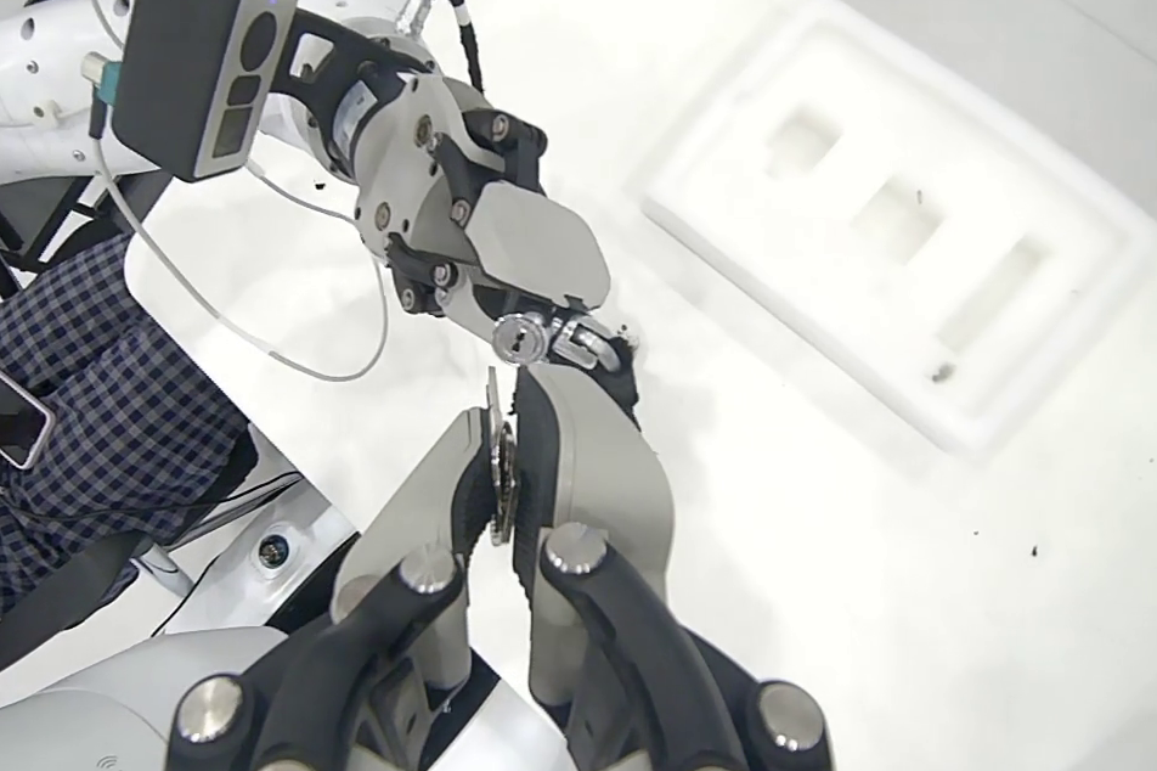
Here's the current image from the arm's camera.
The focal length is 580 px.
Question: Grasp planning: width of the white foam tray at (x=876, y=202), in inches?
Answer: About 8.6in.

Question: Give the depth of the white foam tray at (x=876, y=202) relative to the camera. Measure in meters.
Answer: I'd estimate 0.420m.

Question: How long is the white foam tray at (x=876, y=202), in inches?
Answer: I'd put the white foam tray at (x=876, y=202) at 12.9in.

